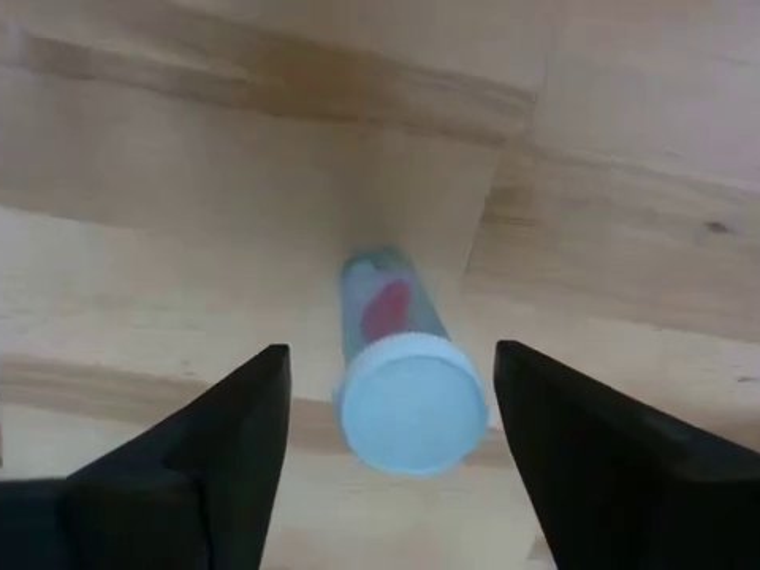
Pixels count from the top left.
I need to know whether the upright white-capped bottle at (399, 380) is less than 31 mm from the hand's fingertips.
yes
